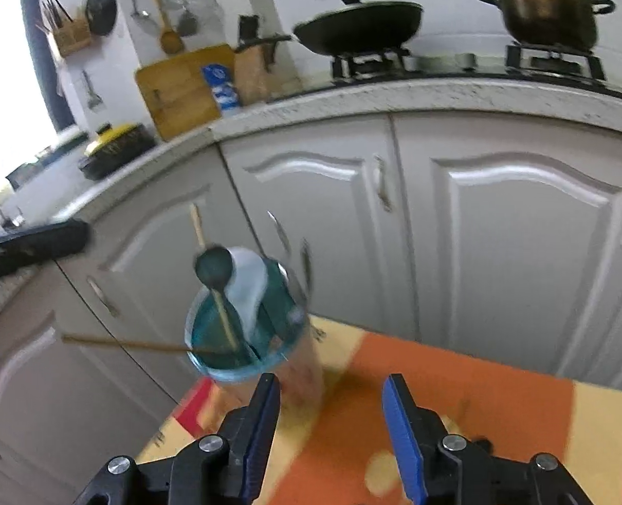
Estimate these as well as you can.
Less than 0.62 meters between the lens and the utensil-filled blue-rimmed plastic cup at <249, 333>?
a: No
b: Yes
b: Yes

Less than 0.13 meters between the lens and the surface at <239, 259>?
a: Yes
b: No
b: No

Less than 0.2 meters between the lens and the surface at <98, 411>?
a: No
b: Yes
a: No

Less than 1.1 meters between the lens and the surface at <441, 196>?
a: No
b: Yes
b: Yes

